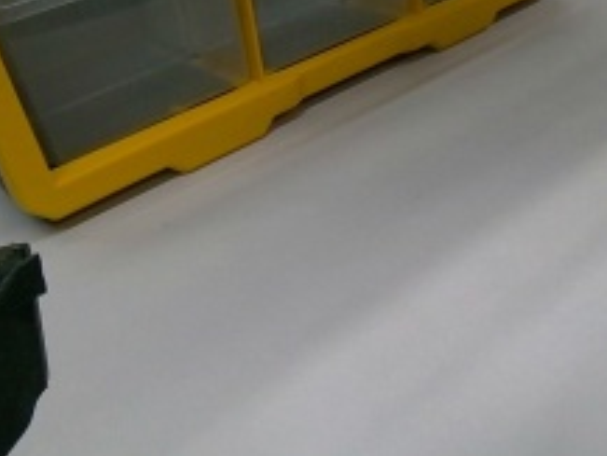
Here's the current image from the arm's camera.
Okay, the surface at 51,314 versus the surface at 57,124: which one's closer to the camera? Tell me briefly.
The surface at 51,314.
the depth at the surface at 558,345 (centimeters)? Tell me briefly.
Estimated at 19.4cm.
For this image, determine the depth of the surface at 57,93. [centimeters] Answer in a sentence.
The camera is 26.4cm from the surface at 57,93.
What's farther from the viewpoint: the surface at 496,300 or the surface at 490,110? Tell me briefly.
The surface at 490,110.
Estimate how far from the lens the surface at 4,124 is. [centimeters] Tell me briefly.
24.4cm from the camera.
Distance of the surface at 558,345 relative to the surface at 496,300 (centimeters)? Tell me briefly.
Around 2.7cm.
